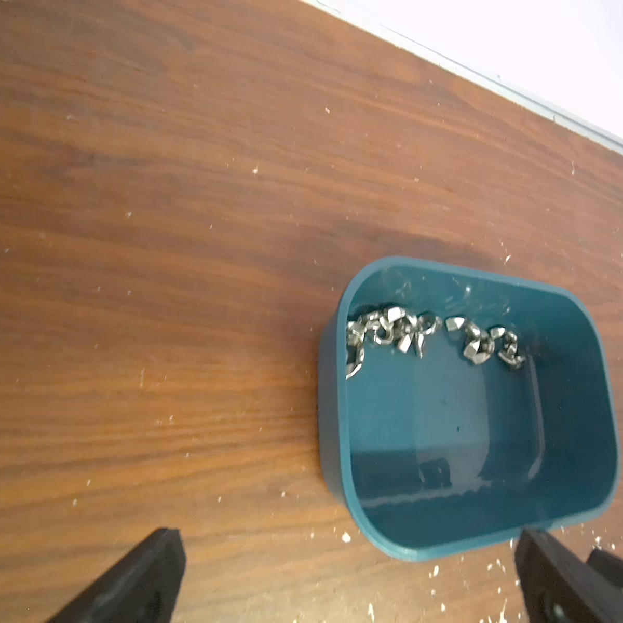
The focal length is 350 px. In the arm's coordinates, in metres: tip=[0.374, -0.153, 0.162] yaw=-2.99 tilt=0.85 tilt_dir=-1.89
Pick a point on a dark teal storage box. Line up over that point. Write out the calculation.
Dark teal storage box: at (464, 452)
Where the gripper would land: (241, 482)
Gap right in the image ≈ 0.180 m
Gap up in the image ≈ 0.013 m
Image right, in the arm's axes = (cos(yaw), sin(yaw)) = (cos(-2.99), sin(-2.99)) = (-0.989, -0.151)
Image up, in the arm's axes = (-sin(yaw), cos(yaw)) = (0.151, -0.989)
Move = gap right × image right + gap up × image up = 0.180 × (-0.989, -0.151) + 0.013 × (0.151, -0.989) = (-0.176, -0.040) m
Target = tip + move = (0.374, -0.153) + (-0.176, -0.040) = (0.198, -0.193) m
Distance to move = √((-0.176)² + (-0.040)²) = 0.180 m
Lined up before moving (within 0.02 m)? 0.180 ≥ 0.02, so no
